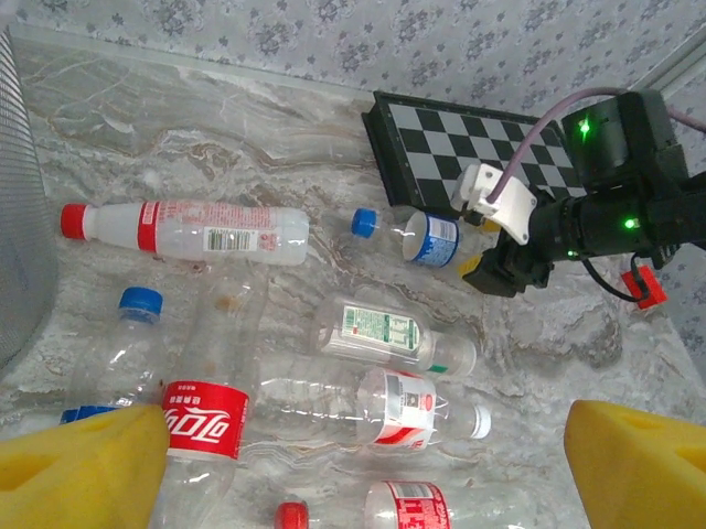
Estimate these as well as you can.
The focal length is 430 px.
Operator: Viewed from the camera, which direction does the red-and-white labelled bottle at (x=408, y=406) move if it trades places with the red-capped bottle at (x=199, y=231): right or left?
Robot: left
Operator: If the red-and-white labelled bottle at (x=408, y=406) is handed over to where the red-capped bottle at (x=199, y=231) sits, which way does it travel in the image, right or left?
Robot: left
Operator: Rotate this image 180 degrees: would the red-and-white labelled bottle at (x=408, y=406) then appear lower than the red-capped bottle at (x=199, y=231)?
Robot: no
